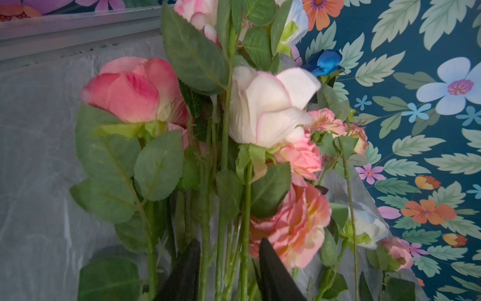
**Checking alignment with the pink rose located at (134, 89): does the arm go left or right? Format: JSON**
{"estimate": "left"}

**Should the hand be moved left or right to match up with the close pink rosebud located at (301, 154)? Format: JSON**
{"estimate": "right"}

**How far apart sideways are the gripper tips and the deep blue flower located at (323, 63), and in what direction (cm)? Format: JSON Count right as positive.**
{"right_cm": 16.2}

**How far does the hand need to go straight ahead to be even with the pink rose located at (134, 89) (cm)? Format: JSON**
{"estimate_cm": 6.6}

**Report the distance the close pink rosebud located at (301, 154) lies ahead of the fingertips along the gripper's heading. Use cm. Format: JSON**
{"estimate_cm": 6.6}

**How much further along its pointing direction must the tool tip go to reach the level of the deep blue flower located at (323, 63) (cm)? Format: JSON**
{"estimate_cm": 27.0}

